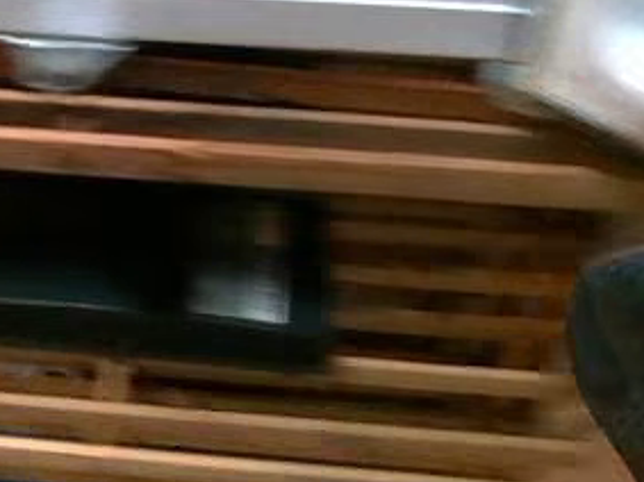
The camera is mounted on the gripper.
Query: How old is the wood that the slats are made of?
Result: Can't tell from the photo.
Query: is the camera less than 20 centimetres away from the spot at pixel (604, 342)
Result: yes
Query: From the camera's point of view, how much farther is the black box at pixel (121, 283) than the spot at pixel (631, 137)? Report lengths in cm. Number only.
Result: 14.9
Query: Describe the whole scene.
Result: The view is blurry and shows rows of brown wooden slats running across the picture. A dark rectangular object with a shiny face sits among them on the left. Pale, silvery shapes run along the top, and a dark rounded shape pokes in at the right edge.
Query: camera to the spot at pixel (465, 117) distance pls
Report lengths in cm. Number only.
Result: 40.9
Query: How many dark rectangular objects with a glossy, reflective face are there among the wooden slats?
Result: There is one.
